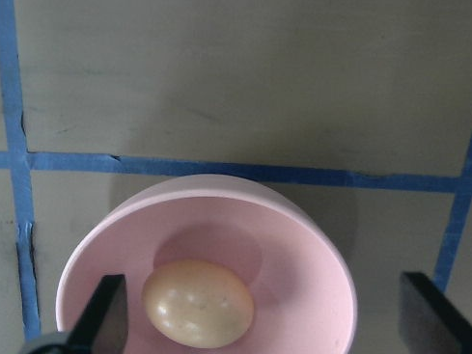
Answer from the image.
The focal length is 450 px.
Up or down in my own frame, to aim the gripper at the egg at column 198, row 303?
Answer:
Down
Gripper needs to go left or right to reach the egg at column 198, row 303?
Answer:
Left
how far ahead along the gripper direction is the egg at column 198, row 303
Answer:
6.0 centimetres
